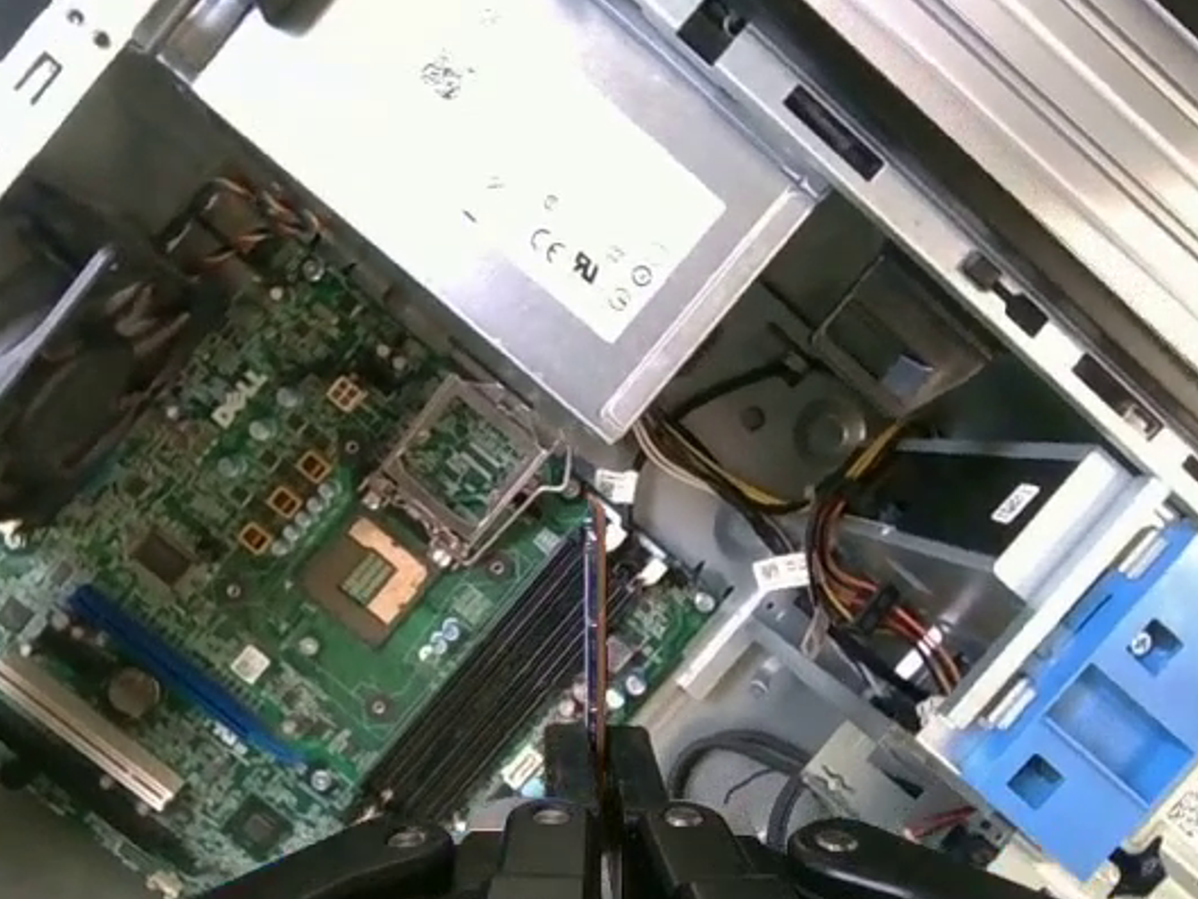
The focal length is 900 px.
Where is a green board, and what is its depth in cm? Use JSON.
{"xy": [212, 523], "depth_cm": 35.7}
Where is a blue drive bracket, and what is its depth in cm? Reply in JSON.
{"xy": [1146, 670], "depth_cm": 21.5}
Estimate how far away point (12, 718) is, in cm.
35.8
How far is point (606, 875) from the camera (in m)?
0.13
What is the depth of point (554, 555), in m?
0.36
